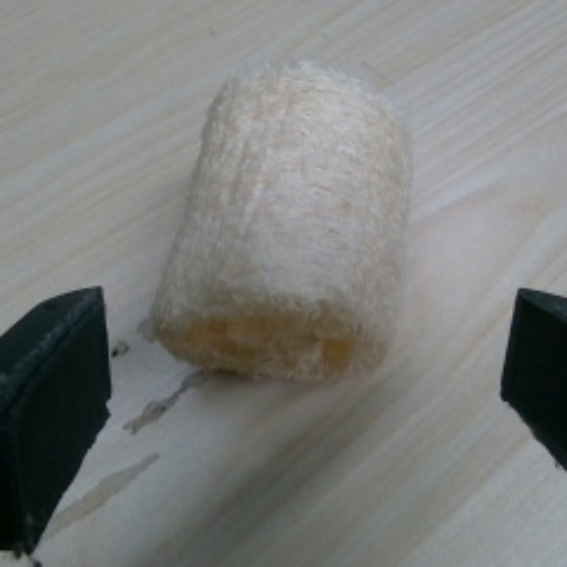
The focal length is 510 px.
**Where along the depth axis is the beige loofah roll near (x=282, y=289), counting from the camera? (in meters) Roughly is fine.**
~0.10 m

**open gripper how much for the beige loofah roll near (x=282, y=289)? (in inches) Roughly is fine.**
~2 in

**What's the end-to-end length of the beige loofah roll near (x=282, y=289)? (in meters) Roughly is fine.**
~0.08 m

